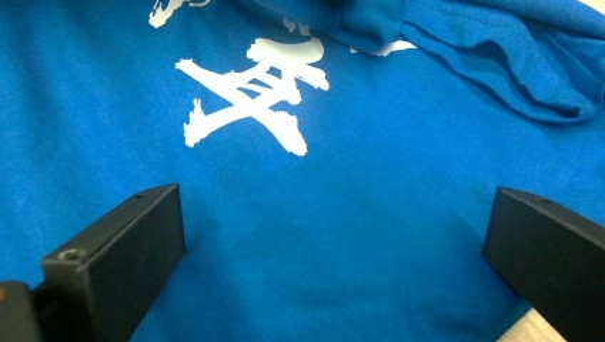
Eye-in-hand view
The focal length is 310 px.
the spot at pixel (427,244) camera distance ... 8.3 centimetres.
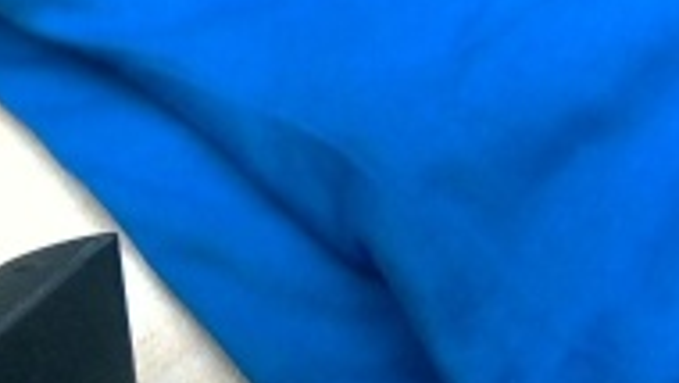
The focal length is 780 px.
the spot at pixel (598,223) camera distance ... 11.5 centimetres.
